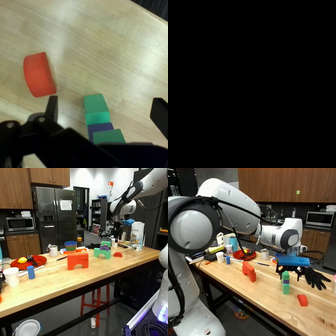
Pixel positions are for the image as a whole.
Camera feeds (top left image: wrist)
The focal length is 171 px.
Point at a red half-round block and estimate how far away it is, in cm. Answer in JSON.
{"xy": [38, 74], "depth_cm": 28.2}
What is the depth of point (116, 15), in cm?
28.9
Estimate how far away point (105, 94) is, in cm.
33.3
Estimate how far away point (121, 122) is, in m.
0.35
